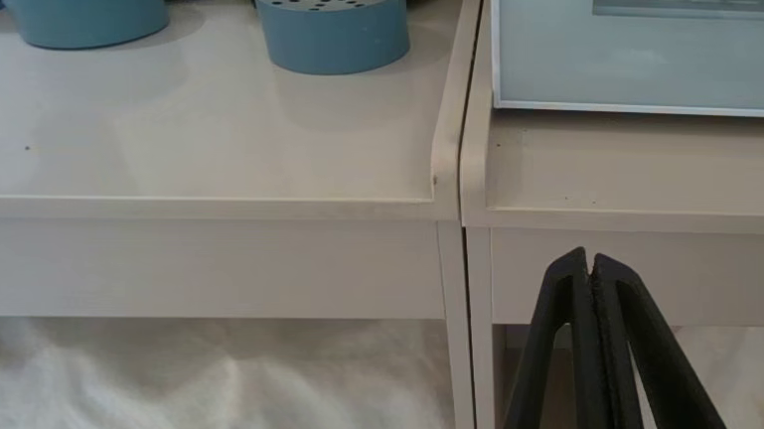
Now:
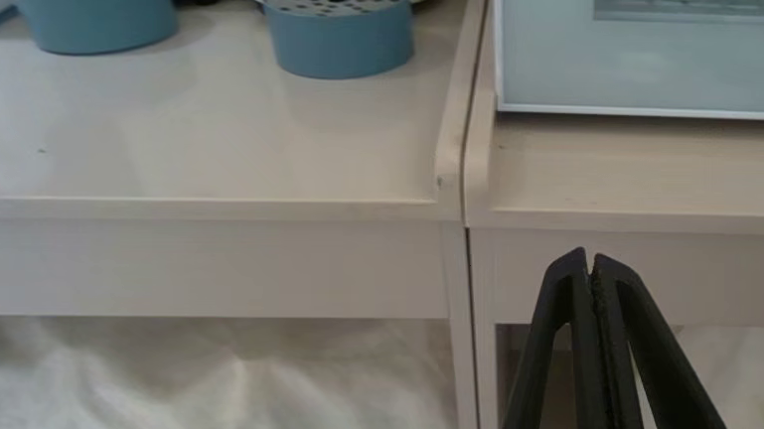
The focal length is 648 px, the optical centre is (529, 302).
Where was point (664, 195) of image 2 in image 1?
[663, 193]
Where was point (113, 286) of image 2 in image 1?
[102, 286]
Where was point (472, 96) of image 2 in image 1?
[468, 93]
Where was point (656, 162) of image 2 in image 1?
[655, 160]
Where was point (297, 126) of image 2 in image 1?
[290, 123]
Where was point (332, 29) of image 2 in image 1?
[325, 23]
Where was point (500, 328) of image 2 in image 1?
[496, 328]
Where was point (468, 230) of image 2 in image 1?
[465, 230]
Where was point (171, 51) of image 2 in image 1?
[161, 45]
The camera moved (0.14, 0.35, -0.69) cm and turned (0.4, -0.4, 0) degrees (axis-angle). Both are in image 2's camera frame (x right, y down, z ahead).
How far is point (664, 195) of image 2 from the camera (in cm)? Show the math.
In image 1: (663, 193)
Lens distortion: small
Corrected for the turn = (663, 193) rotated by (-0.4, 0.4, 0) degrees = (668, 197)
Disparity in x = 668 - 664 = 4 px, too small to triangulate
Estimated depth ≈ 40.8 cm
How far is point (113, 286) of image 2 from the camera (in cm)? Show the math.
In image 1: (102, 286)
Lens distortion: small
Corrected for the turn = (102, 286) rotated by (-0.4, 0.4, 0) degrees = (109, 291)
Disparity in y = 291 - 286 = 5 px, too small to triangulate
Estimated depth ≈ 43.8 cm
